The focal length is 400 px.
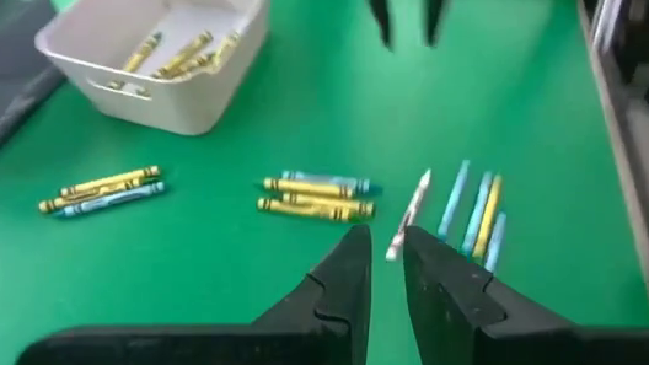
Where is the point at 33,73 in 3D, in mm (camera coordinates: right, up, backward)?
(-270, 102, -385)

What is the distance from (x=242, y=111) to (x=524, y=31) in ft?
1.17

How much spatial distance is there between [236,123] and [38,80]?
19.0 centimetres

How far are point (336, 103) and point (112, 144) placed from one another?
0.703ft

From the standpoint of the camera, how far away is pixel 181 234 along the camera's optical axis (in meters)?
0.34

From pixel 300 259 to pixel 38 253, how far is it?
20.4 cm

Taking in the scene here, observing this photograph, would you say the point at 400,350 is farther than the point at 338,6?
No

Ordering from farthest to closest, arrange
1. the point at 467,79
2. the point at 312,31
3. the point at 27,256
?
1. the point at 312,31
2. the point at 467,79
3. the point at 27,256

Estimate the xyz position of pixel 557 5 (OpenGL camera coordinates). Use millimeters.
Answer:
(311, 236, -502)

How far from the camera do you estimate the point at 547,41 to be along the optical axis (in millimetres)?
466

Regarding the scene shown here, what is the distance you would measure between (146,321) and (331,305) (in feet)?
0.93

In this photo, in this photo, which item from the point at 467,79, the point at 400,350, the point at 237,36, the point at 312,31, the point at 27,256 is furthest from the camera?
the point at 312,31

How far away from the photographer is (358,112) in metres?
0.40

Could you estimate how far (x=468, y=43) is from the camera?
45.9 cm

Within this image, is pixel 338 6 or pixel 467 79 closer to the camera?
pixel 467 79

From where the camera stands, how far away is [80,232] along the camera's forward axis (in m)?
0.33

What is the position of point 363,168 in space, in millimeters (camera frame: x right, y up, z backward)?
(36, 13, -368)

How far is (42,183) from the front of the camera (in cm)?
35.7

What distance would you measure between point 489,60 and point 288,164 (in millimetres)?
268

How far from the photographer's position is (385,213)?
345 mm

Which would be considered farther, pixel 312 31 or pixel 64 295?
pixel 312 31

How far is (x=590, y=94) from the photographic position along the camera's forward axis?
16.62 inches

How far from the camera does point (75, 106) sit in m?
0.40
